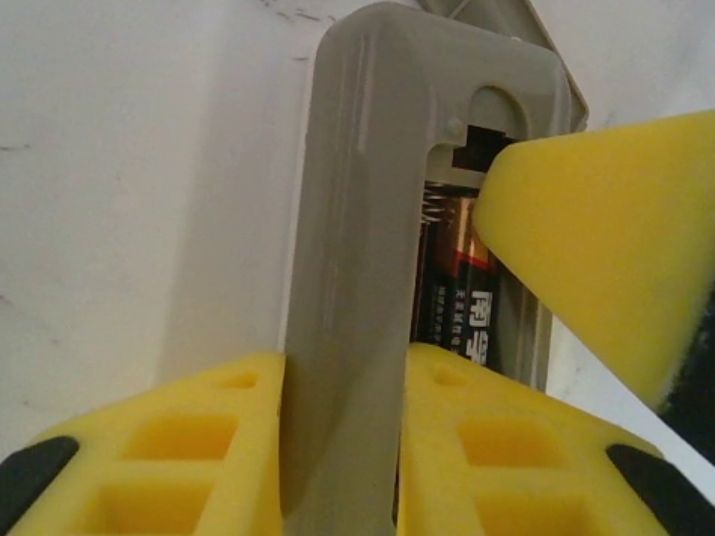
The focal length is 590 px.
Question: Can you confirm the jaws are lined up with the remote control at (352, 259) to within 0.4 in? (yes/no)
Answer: no

